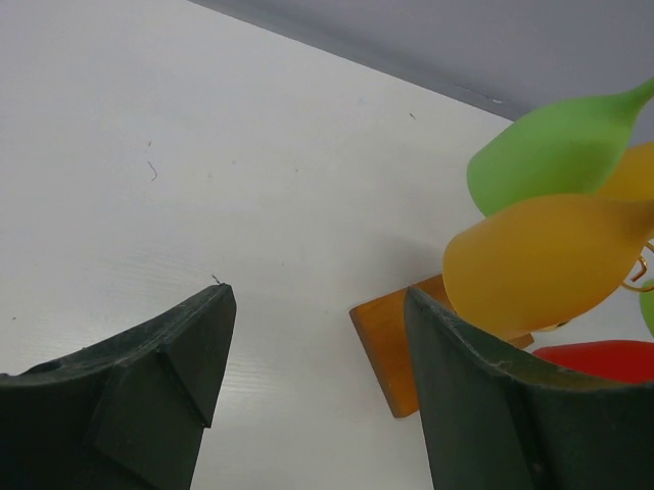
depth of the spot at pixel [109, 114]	42.5 cm
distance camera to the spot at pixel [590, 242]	20.1 cm
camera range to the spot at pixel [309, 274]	43.6 cm
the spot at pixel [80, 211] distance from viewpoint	37.6 cm
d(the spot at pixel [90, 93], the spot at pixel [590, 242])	48.1 cm
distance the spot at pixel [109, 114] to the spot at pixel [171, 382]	42.6 cm
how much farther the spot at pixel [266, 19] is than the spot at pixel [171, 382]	48.0 cm
